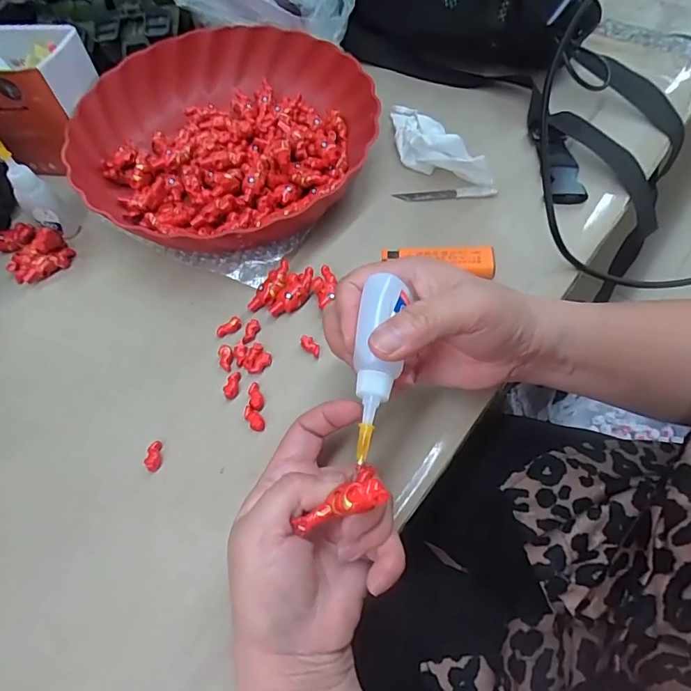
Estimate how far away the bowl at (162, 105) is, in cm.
41.6
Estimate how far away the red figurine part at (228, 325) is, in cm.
34.7
